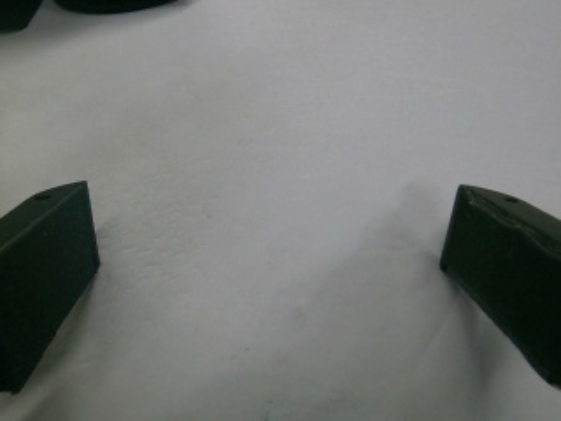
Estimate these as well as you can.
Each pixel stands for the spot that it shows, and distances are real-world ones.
- the spot at pixel 433,378 distance from the spot at pixel 39,155: 11.5 cm
- the spot at pixel 39,155 camera depth: 10.0 cm
- the spot at pixel 65,234 observed depth: 7.0 cm
- front-most of the spot at pixel 433,378, the spot at pixel 323,149: the spot at pixel 433,378
- the spot at pixel 207,279 range from camera: 9.1 cm
